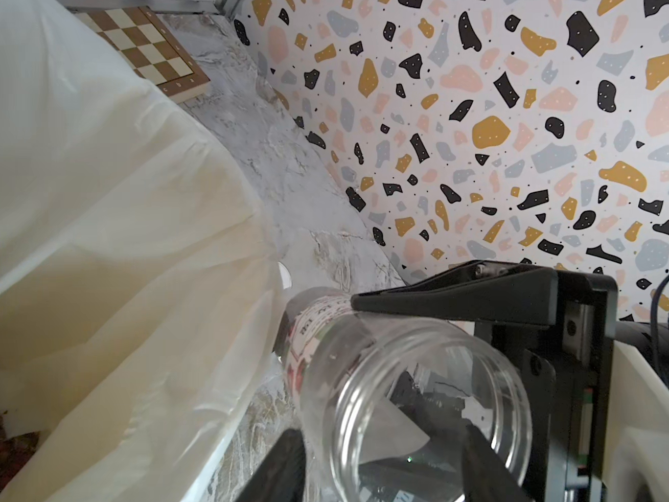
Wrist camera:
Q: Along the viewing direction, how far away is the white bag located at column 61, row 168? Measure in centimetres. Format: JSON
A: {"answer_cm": 19.4}
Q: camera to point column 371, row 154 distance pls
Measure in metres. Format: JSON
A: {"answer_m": 0.709}
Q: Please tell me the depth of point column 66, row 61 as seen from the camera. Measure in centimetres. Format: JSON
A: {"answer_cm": 16.8}
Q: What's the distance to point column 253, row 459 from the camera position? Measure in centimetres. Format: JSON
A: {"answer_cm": 44.8}
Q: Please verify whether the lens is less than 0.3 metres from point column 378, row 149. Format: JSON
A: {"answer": false}
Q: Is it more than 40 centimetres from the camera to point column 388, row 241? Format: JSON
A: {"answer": true}
